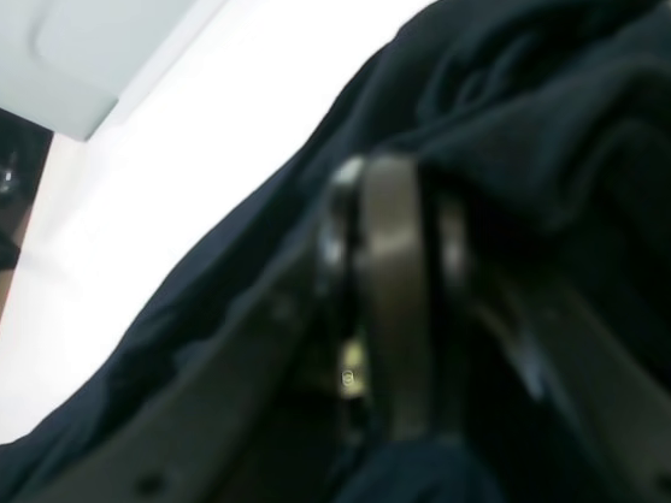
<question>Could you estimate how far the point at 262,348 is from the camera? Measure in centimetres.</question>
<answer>8.1 centimetres.</answer>
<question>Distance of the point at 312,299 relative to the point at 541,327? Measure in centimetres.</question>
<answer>3.0 centimetres.</answer>
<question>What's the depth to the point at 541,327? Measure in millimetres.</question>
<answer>78 millimetres.</answer>
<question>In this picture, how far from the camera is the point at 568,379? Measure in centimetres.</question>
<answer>6.8 centimetres.</answer>
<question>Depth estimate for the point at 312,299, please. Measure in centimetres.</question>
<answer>9.0 centimetres.</answer>
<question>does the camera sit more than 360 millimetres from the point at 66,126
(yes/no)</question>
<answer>Yes.</answer>
